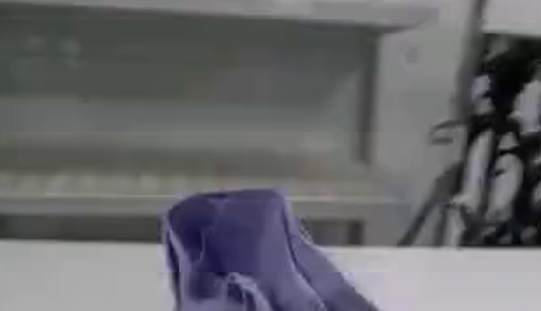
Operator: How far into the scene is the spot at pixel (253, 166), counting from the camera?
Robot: 131.6 centimeters
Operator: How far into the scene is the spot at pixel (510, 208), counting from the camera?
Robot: 124.4 centimeters
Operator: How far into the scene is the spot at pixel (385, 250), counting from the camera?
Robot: 71.9 centimeters
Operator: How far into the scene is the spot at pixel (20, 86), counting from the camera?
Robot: 132.2 centimeters
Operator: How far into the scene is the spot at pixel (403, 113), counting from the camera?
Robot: 146.4 centimeters
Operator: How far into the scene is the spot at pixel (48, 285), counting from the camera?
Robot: 56.0 centimeters
